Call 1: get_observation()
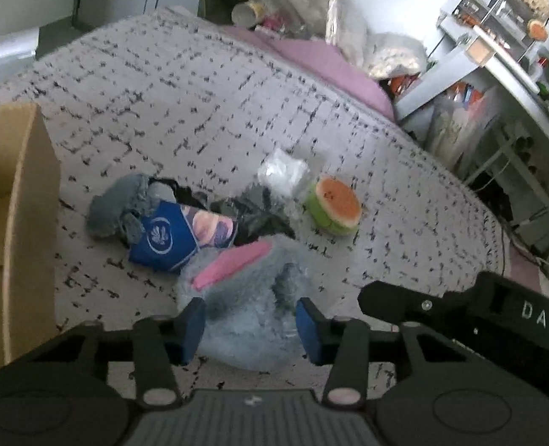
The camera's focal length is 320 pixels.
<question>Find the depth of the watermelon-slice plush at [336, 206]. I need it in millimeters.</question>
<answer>294 millimeters</answer>
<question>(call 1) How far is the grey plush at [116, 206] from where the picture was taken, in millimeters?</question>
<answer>219 millimeters</answer>
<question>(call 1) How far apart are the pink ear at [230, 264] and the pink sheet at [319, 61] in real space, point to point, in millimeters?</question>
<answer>491 millimeters</answer>
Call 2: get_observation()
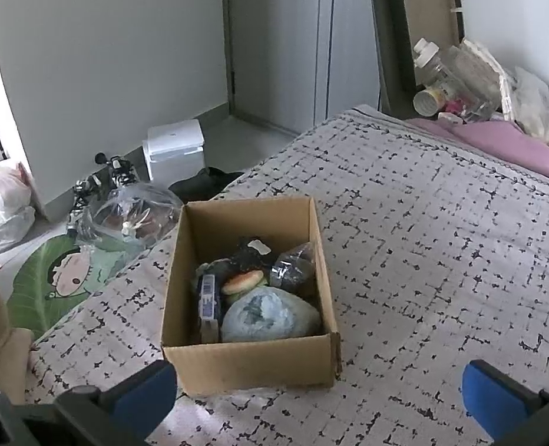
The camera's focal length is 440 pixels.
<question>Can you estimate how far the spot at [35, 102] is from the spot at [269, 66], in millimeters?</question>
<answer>889 millimeters</answer>
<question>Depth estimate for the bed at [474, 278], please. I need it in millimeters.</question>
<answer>514 millimeters</answer>
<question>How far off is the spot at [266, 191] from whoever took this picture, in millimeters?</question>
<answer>666 millimeters</answer>
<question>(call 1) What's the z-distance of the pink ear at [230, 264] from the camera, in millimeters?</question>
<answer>171 millimeters</answer>
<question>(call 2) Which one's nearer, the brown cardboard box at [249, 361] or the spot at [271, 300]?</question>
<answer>The brown cardboard box at [249, 361]</answer>
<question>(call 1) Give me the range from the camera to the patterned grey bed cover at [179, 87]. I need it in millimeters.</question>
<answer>343 millimeters</answer>
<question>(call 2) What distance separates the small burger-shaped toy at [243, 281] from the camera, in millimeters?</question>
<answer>457 millimeters</answer>
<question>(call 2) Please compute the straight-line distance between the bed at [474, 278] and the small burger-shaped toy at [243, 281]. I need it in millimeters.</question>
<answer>292 millimeters</answer>
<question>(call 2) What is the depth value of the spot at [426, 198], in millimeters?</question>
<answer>641 millimeters</answer>
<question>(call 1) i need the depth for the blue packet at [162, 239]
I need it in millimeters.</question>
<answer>212 millimeters</answer>
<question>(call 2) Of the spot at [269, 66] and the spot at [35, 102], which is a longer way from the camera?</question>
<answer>The spot at [269, 66]</answer>
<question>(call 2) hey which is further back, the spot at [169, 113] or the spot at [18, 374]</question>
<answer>The spot at [169, 113]</answer>
